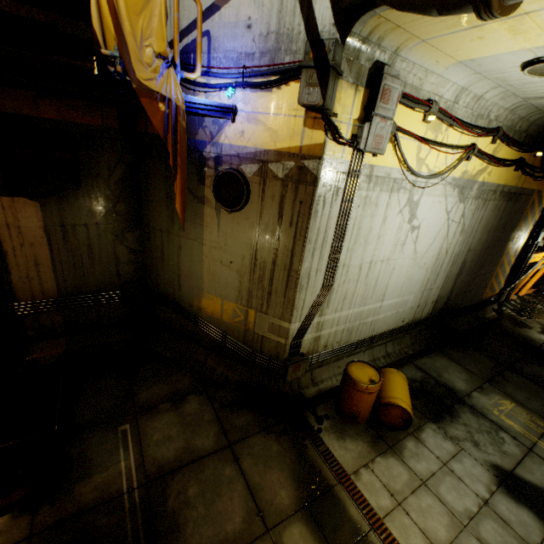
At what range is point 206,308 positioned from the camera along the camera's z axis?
264 inches

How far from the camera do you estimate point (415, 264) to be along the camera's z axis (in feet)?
24.4

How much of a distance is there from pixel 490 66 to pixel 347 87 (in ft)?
8.86

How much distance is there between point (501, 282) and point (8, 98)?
1660 cm

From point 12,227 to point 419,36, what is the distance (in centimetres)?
800

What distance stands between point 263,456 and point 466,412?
17.5 ft

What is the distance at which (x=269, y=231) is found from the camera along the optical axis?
17.5ft

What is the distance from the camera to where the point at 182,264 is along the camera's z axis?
6562 millimetres

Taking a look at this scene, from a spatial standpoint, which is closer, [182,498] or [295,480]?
[182,498]

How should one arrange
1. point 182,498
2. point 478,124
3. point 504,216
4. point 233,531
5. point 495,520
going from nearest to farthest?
point 233,531
point 182,498
point 495,520
point 478,124
point 504,216

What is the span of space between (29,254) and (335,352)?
7.42 metres

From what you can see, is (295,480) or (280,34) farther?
(295,480)

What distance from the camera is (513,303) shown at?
13.5 m

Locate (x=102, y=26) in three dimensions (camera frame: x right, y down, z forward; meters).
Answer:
(-2.36, -3.41, 3.79)

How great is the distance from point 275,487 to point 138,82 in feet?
22.8

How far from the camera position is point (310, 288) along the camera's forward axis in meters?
5.67

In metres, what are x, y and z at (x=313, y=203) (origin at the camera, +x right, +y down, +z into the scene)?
(0.73, -1.21, 4.80)

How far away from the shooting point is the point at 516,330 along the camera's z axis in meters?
11.2

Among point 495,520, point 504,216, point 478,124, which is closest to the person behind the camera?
point 495,520

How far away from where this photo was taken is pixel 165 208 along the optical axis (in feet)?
20.4

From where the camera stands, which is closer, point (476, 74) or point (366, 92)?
point (366, 92)

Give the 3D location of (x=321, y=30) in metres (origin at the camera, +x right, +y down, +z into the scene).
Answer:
(0.73, -3.53, 3.97)

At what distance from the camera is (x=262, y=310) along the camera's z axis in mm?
6012
